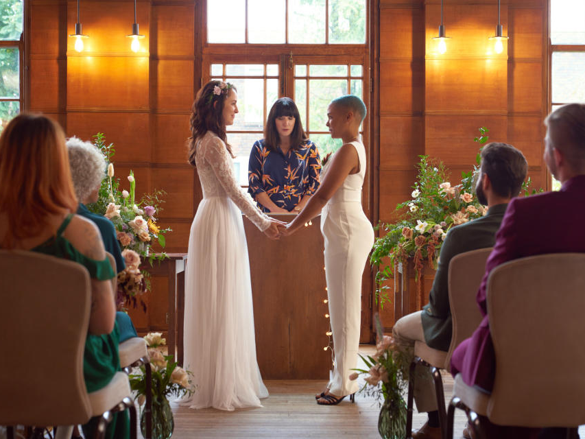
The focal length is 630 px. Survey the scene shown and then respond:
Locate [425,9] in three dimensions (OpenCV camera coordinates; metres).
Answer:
(1.21, -1.92, 5.71)

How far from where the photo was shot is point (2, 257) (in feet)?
5.49

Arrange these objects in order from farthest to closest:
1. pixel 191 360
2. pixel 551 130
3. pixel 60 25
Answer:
1. pixel 60 25
2. pixel 191 360
3. pixel 551 130

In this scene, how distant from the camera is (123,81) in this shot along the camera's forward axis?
574 centimetres

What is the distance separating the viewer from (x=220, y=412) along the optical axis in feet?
11.5

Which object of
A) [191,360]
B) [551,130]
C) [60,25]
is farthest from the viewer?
[60,25]

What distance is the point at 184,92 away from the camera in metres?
5.83

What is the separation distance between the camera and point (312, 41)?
592 cm

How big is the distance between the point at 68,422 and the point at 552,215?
1.49 meters

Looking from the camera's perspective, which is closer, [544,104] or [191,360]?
[191,360]

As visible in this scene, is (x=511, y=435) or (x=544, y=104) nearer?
(x=511, y=435)

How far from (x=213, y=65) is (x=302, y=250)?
2550 mm

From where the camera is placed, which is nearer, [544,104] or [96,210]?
[96,210]

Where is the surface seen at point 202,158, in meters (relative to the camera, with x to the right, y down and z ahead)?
(-0.53, -0.36, 3.68)

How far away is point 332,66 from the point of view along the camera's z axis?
5.91 m

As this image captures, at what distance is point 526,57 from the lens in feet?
19.2

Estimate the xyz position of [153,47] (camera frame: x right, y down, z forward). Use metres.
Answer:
(-1.30, -1.60, 5.83)

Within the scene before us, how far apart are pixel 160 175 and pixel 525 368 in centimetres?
457

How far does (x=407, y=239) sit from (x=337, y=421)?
3.96 ft

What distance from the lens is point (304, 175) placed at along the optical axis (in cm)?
471

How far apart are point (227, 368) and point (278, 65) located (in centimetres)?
328

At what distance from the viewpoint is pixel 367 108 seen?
5.87m

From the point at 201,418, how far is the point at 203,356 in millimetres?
358
